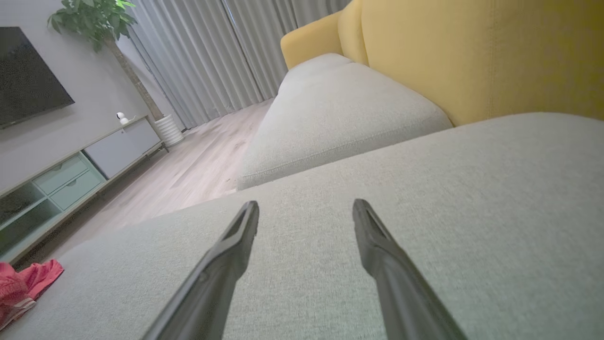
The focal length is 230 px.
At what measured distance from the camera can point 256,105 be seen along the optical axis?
351.2 cm

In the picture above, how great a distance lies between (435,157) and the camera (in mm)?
308

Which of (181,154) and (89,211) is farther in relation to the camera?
(181,154)

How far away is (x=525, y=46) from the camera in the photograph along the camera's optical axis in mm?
365

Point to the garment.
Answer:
[23,283]

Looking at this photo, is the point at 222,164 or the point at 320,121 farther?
the point at 222,164

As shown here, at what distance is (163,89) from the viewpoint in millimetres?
3567

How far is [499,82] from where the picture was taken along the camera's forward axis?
0.413 metres

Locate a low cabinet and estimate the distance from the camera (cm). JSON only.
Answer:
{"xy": [71, 179], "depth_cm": 177.3}

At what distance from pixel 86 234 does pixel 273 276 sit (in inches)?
81.46

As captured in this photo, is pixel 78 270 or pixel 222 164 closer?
pixel 78 270

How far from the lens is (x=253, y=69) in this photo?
3.403m

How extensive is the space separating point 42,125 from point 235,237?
116.53 inches

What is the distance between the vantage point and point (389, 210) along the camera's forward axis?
0.249 metres

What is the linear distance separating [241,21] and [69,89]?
85.07 inches

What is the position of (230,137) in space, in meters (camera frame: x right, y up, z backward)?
(-0.738, 0.530, -2.400)

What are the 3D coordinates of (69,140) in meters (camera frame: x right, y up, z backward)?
(-2.204, 0.448, -2.104)

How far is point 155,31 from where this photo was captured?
316.6 cm

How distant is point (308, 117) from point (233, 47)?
328.7 cm
